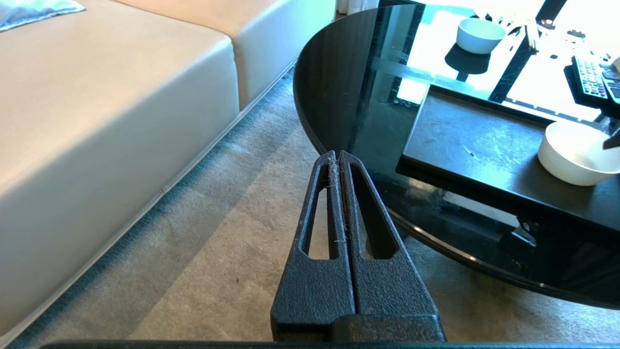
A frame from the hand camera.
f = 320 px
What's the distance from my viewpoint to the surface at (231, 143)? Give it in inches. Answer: About 46.6 in.
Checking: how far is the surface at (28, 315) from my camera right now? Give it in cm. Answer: About 60.9 cm.
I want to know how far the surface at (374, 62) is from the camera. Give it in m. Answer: About 0.737 m.
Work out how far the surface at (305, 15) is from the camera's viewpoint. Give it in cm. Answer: About 122.2 cm.
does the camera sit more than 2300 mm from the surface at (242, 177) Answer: No.
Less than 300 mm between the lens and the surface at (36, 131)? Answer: No.
